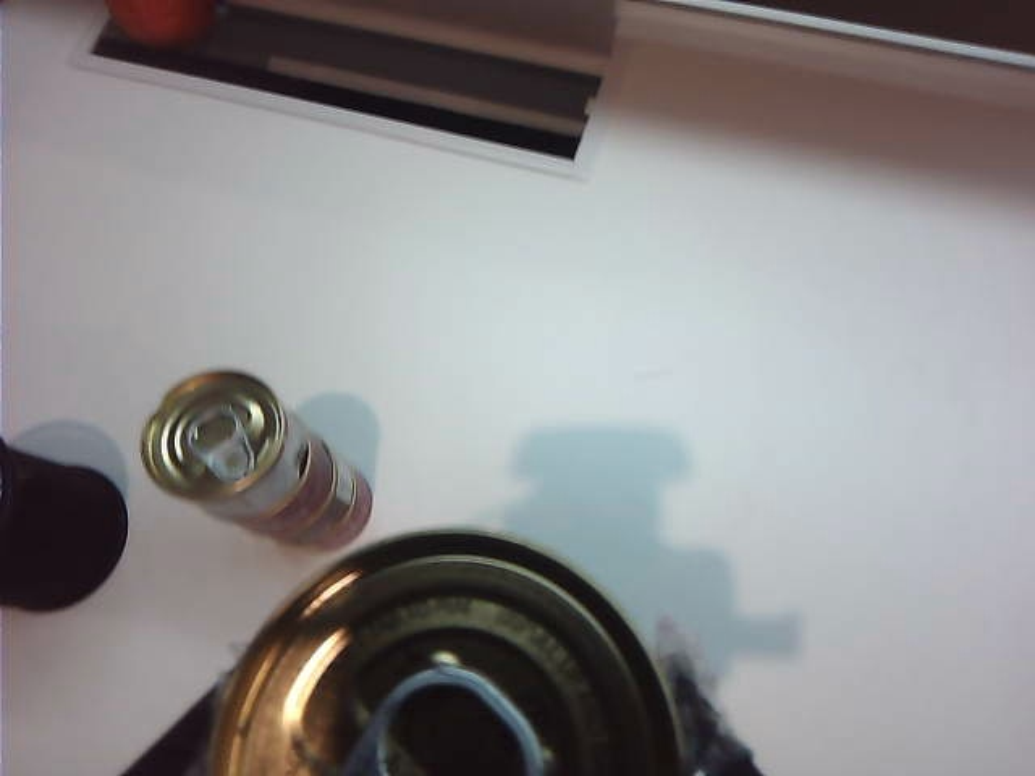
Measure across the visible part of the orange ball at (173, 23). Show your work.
Real size ≈ 6.5 cm
Endpoints: (117, 23), (211, 23)
Size in the image = 211 − 117 = 94 px
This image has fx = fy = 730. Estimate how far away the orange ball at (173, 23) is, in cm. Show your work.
Distance from the camera = focal length × real size ÷ size in the image = 730 × 6.5 ÷ 94 = 50.5 cm
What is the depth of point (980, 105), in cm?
48.1
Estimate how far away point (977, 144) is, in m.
0.471
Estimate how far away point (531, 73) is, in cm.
51.7
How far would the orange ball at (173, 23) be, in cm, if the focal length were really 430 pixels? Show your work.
Distance from the camera = focal length × real size ÷ size in the image = 430 × 6.5 ÷ 94 = 29.7 cm
